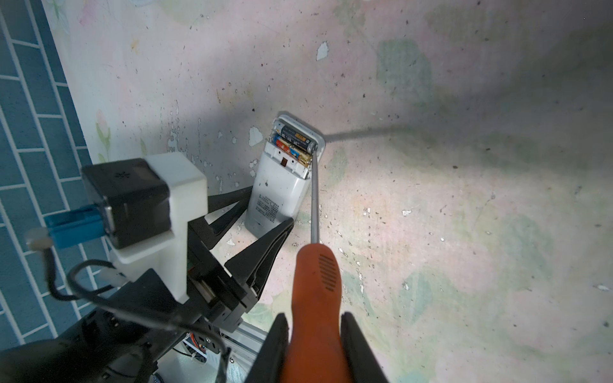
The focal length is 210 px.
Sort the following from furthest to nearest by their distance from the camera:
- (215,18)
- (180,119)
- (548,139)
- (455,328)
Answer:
(180,119), (215,18), (455,328), (548,139)

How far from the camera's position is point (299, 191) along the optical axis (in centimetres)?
20.3

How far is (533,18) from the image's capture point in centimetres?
11.6

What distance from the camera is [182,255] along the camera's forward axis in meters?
0.133

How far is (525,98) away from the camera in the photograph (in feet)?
0.409

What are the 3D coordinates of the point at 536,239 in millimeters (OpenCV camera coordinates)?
(143, 23, 137)

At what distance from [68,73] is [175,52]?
0.351 m

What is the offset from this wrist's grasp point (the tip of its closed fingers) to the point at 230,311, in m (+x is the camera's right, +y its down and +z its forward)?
(-0.059, 0.026, 0.065)

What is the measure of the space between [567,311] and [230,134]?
30.9cm

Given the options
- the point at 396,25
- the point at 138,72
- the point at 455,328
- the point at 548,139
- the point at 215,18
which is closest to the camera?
the point at 548,139

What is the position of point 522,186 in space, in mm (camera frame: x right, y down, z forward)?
(131, -9, 134)

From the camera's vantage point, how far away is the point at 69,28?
0.369 m

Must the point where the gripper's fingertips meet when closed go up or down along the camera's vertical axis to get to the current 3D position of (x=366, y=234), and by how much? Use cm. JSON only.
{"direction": "up", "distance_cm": 2.2}

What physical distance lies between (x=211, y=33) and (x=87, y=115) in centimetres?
38.8

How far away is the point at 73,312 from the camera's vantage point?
19.87 inches

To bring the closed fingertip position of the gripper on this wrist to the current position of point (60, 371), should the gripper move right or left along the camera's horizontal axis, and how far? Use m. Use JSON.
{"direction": "left", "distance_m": 0.125}

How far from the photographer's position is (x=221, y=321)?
15.7cm

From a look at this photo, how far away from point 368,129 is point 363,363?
0.147m

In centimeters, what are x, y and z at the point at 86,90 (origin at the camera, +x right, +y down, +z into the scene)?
(-41.5, -19.0, 39.7)

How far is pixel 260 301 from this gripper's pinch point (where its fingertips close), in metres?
0.225

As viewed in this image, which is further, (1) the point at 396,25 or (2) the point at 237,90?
(2) the point at 237,90

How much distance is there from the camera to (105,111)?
38.0 centimetres

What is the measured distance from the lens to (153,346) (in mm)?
150

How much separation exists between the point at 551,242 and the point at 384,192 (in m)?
0.104

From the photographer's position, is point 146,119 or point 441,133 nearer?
point 441,133

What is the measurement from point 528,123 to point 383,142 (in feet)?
0.271

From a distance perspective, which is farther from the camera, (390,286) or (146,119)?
(146,119)
